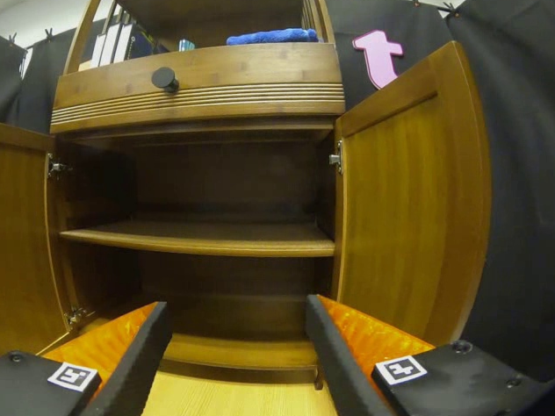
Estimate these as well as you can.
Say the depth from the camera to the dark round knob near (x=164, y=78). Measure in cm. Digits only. 37.6
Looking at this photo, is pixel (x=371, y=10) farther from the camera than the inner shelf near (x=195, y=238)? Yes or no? yes
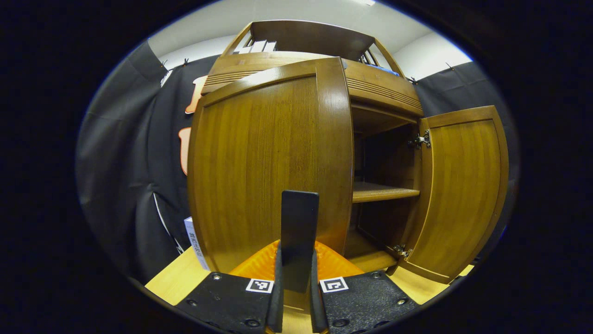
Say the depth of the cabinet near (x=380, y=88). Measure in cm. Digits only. 26.2
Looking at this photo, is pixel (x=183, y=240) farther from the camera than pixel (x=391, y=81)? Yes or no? yes
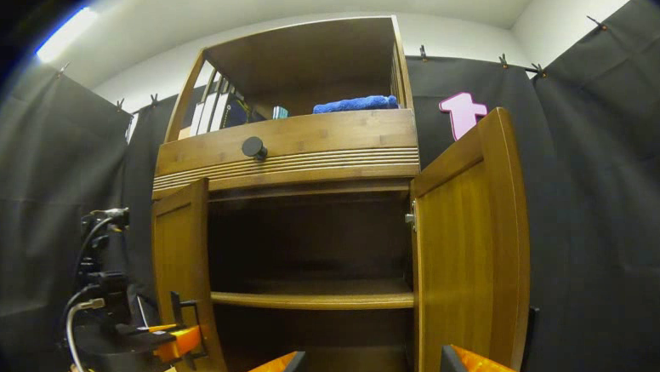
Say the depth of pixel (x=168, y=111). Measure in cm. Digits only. 110.0
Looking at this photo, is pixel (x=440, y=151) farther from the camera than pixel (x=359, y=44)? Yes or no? yes
